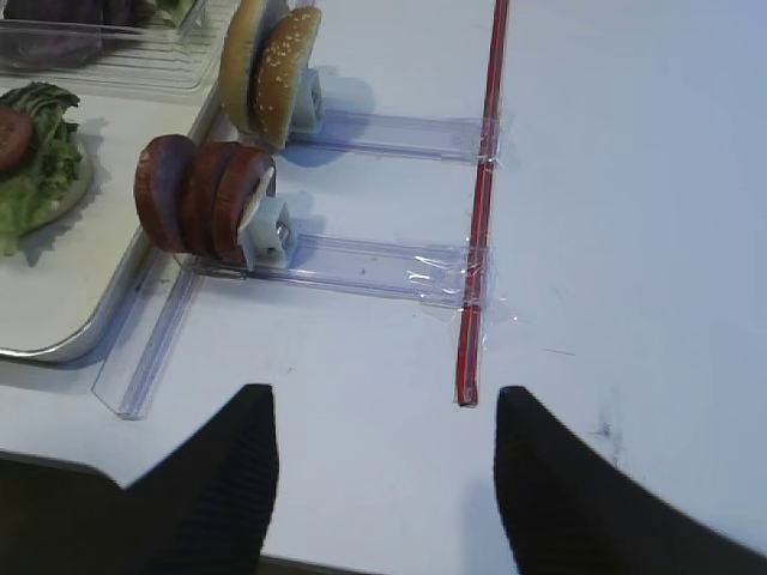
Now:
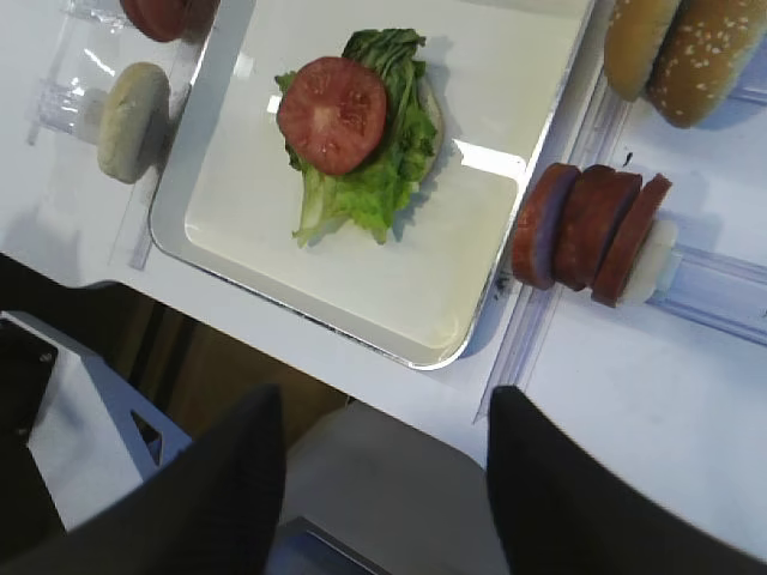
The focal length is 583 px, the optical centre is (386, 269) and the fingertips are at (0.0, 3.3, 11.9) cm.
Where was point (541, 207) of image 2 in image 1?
[160, 149]
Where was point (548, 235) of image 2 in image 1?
[171, 183]
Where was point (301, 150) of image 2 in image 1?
out of view
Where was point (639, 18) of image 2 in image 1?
[235, 38]
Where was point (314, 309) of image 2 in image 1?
out of view
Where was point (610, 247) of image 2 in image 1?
[223, 184]
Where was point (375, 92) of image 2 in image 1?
[21, 122]
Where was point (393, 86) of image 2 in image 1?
[41, 123]
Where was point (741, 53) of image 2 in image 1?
[298, 55]
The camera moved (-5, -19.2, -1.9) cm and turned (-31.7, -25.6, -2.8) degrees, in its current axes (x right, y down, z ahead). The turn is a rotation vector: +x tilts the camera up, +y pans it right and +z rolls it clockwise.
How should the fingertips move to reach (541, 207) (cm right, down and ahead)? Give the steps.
Match in image 1: (160, 149)
Lens distortion: small
Without the rotation = (160, 149) rotated by (31.7, 25.6, 2.8) degrees = (428, -264)
Disparity in y = -264 - 207 = -471 px
Pixels from centre = -264 - 269 = -533 px
Depth = (focal length · move down - pixels from centre · move ahead) / disparity = (583 · (-19.2) - (-533) · (-1.9)) / (-471) = (-11193.6 - 1012.7) / (-471) = -12206.3 / (-471) = 25.9 cm
Right of the camera = (x - centre x) · depth / focal length = (541 - 386) · 25.9 / 583 = 6.9 cm
Down from the camera = (y - centre y) · depth / focal length = (207 - 269) · 25.9 / 583 = -2.8 cm
Offset = (right, down, depth) - fingertips = (6.9, -2.8, 25.9) - (0.0, 3.3, 11.9) = (6.9, -6.1, 14.0) cm
Is that point where the fingertips would close? no
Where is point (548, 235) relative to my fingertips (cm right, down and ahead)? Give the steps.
Match in image 1: (171, 183)
Lens distortion: small
Without the rotation = (171, 183) rotated by (31.7, 25.6, 2.8) degrees = (442, -212)
Disparity in y = -212 - 235 = -447 px
Pixels from centre = -212 - 269 = -481 px
Depth = (focal length · move down - pixels from centre · move ahead) / disparity = (583 · (-19.2) - (-481) · (-1.9)) / (-447) = (-11193.6 - 913.9) / (-447) = -12107.5 / (-447) = 27.1 cm
Right of the camera = (x - centre x) · depth / focal length = (548 - 386) · 27.1 / 583 = 7.5 cm
Down from the camera = (y - centre y) · depth / focal length = (235 - 269) · 27.1 / 583 = -1.6 cm
Offset = (right, down, depth) - fingertips = (7.5, -1.6, 27.1) - (0.0, 3.3, 11.9) = (7.5, -4.9, 15.2) cm
Is that point where the fingertips would close? no
